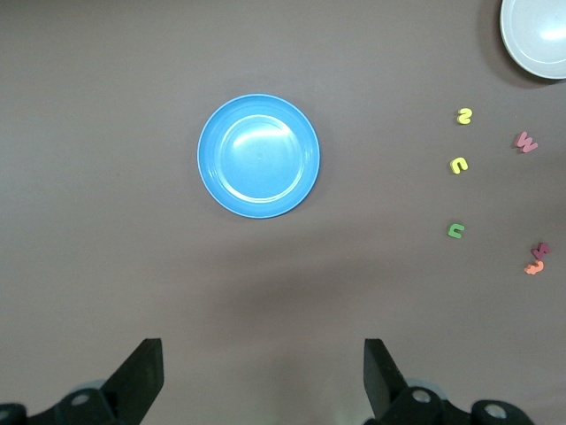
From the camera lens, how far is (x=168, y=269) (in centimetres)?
60.6

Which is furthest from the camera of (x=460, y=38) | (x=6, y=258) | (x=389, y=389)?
(x=6, y=258)

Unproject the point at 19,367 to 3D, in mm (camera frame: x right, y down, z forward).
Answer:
(-499, 283, 637)

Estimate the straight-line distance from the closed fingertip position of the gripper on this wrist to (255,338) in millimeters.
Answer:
493

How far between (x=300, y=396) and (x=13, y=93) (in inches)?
28.52

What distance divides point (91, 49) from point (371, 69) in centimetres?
45.2

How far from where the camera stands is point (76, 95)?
55.6 cm

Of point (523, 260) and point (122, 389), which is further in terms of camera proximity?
point (523, 260)

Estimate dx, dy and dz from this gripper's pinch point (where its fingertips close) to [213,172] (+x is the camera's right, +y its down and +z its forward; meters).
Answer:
(-0.108, -0.135, 0.399)

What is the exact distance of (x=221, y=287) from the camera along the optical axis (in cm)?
61.1

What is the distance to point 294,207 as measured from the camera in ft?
1.928

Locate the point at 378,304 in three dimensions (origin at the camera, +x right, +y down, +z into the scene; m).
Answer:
(0.167, 0.158, 0.617)

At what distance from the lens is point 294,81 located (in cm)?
55.4

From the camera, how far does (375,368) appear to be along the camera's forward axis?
130 millimetres

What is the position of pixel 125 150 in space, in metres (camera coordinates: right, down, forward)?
(-0.269, -0.111, 0.571)

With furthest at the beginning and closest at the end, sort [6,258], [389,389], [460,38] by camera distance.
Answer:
[6,258] > [460,38] > [389,389]

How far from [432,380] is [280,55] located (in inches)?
25.31

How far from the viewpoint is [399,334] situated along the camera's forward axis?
627 mm

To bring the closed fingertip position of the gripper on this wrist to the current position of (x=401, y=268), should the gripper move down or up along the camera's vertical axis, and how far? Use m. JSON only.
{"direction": "down", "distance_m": 0.030}

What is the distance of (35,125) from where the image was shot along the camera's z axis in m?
0.564

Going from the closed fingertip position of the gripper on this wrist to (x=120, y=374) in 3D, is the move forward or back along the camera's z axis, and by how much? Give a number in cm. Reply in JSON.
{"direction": "back", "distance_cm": 4.6}

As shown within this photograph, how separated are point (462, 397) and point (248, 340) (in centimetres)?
42.3

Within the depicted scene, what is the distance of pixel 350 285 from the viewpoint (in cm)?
61.1

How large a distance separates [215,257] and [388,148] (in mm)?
350

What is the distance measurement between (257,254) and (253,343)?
0.559 ft

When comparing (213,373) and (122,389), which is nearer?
(122,389)

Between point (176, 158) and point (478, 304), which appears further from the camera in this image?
point (478, 304)
